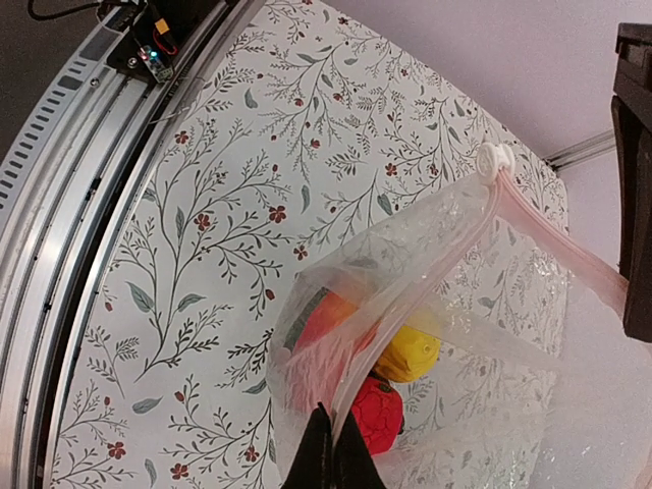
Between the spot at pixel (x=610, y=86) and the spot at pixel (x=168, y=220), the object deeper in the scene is the spot at pixel (x=610, y=86).
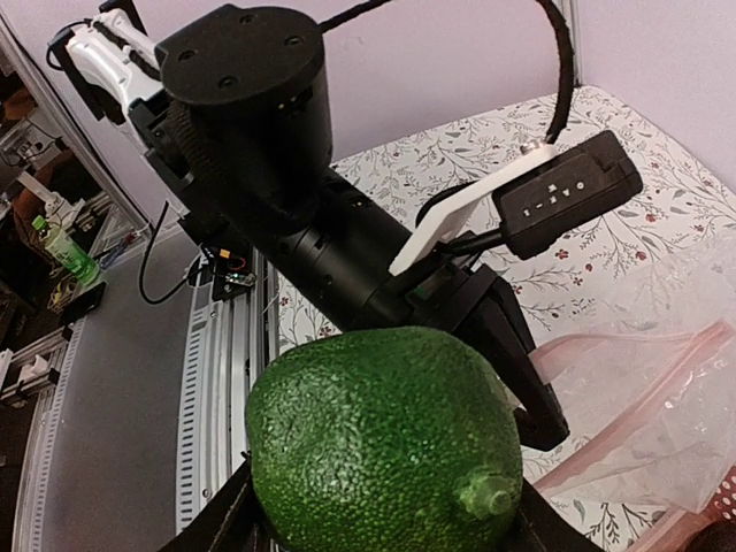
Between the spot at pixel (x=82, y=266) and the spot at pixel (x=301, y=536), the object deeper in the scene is the spot at pixel (x=82, y=266).
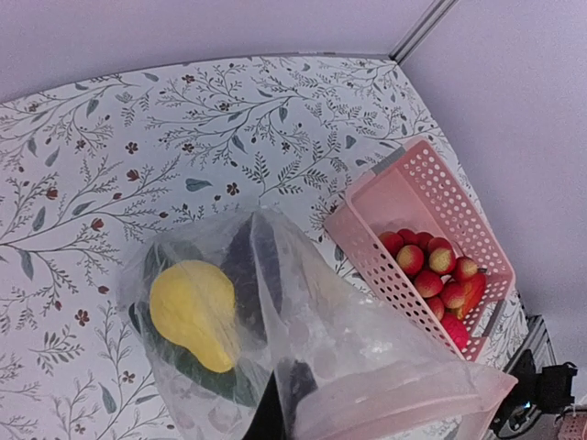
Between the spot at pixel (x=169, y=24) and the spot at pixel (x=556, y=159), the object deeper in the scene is the spot at pixel (x=556, y=159).
